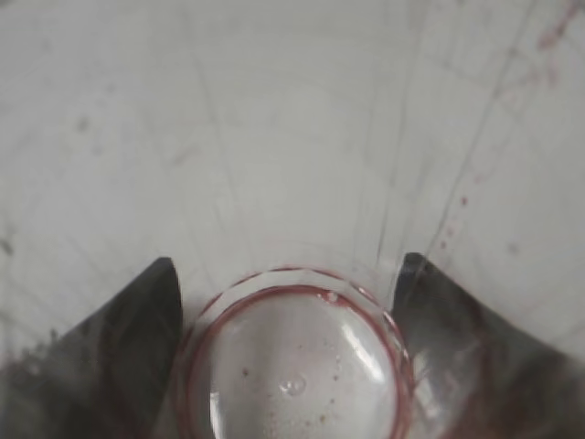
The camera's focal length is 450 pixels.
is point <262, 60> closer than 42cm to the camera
Yes.

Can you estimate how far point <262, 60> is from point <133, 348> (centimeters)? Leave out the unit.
13

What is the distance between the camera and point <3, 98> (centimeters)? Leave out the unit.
17

